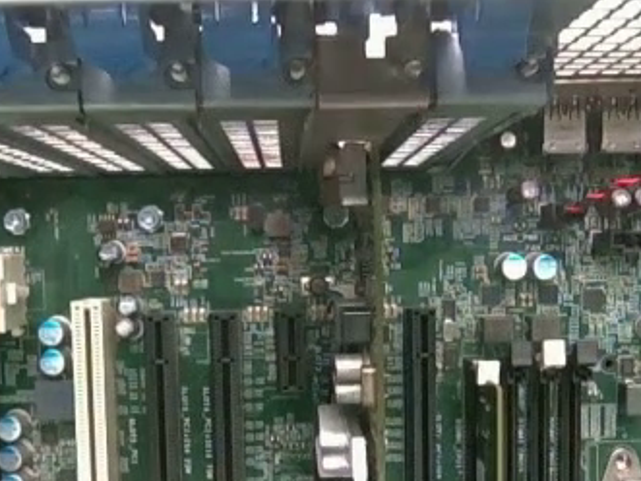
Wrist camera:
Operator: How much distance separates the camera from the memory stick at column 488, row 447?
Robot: It's 22.7 cm away.
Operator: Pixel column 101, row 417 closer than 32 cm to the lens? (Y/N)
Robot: Y
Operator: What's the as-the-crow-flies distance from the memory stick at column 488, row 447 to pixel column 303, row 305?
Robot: ~7.2 cm
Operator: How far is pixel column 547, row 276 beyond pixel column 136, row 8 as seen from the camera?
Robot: Pixel column 547, row 276 sits 11.8 cm further back.
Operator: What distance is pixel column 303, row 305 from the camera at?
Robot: Its depth is about 24.1 cm.
